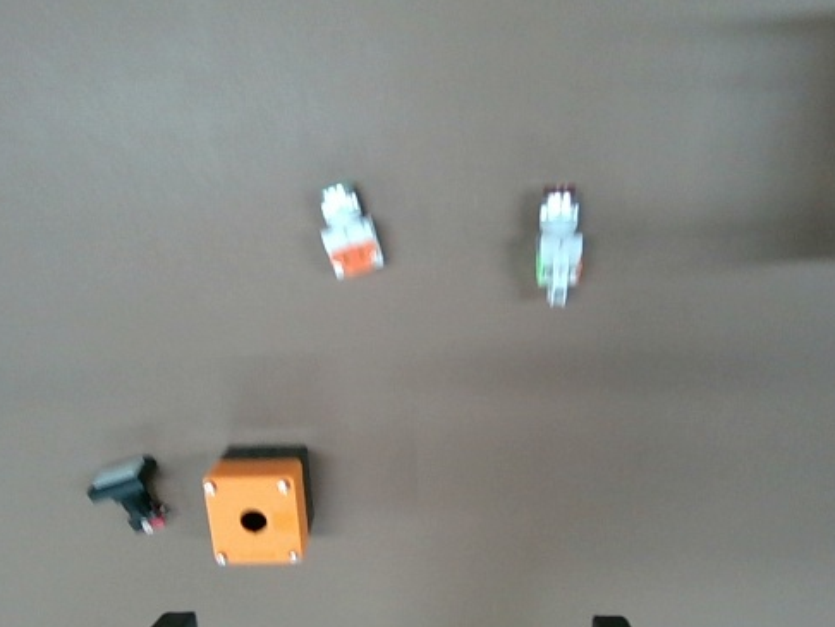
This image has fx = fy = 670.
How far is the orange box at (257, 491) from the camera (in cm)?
57.3
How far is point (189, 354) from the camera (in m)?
0.55
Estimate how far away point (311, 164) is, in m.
0.50
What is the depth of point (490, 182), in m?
0.50
